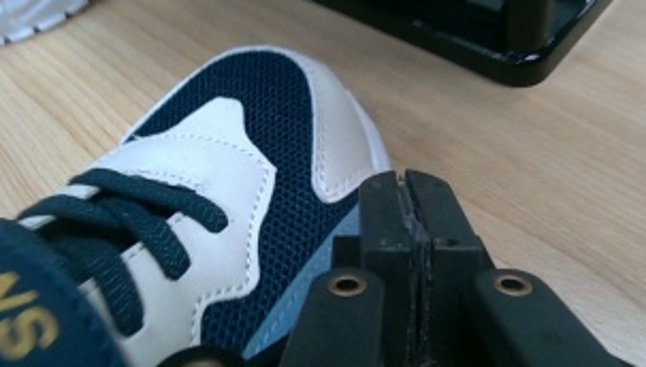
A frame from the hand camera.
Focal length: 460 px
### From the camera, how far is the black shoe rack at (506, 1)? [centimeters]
15.7 cm

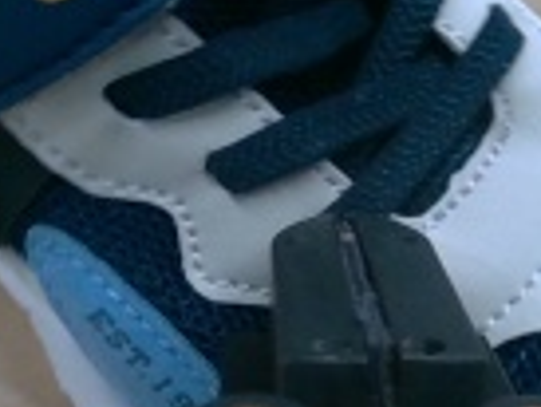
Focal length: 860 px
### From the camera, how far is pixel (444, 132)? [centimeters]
12.9 cm

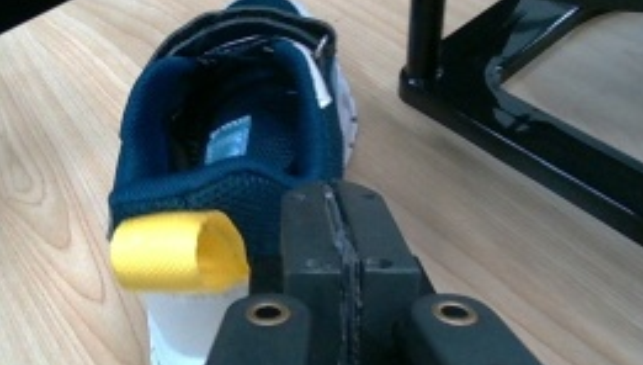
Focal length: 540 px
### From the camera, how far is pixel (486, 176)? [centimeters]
25.3 cm

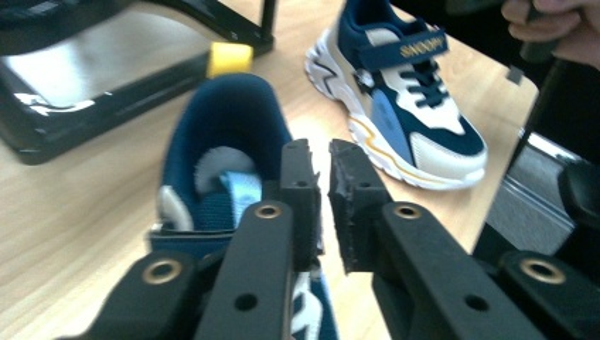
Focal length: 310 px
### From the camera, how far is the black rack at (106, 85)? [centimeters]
27.5 cm

